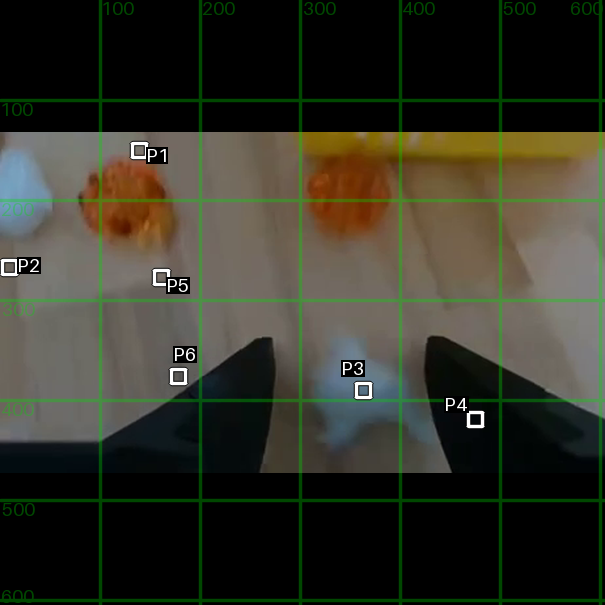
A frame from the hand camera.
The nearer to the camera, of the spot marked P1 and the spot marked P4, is the spot marked P4.
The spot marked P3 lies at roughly 10.8 centimetres from the camera.
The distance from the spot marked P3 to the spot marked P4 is 3.3 centimetres.
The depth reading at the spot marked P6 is 11.0 centimetres.
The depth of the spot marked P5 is 11.8 centimetres.
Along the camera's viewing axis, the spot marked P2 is 11.9 centimetres out.
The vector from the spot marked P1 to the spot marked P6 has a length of 7.0 centimetres.
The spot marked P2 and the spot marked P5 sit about 4.3 centimetres from each other.
